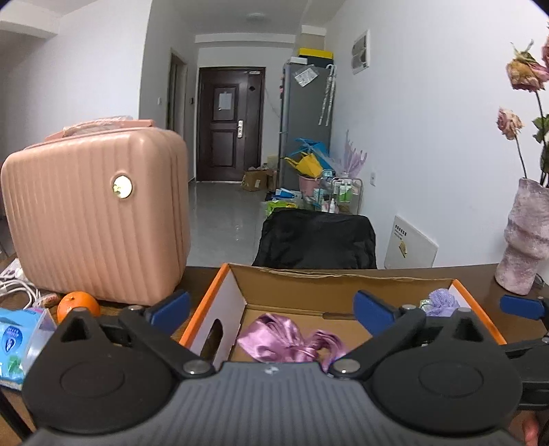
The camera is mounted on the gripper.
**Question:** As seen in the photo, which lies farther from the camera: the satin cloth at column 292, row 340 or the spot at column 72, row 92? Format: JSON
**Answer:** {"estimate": "spot at column 72, row 92"}

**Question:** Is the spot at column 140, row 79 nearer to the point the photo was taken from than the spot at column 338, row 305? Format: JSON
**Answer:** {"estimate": false}

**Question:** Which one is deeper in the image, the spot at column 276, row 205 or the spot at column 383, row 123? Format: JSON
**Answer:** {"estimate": "spot at column 276, row 205"}

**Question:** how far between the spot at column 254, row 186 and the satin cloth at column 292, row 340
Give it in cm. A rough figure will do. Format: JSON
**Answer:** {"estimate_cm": 393}

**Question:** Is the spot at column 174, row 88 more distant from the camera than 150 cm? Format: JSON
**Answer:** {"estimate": true}

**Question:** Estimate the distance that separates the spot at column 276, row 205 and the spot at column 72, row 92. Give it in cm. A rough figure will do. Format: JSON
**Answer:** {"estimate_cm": 266}

